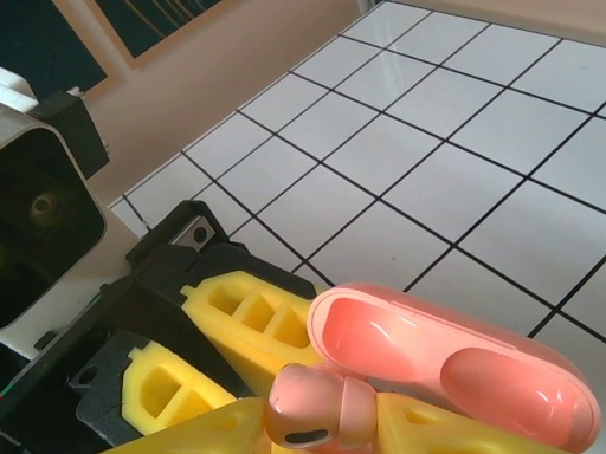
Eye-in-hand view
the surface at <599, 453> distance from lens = 0.278 meters
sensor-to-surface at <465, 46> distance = 0.596 meters
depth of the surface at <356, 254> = 0.443 meters
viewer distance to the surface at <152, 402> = 0.116 meters
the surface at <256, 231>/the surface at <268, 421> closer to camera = The surface at <268, 421>
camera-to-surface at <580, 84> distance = 0.485 meters
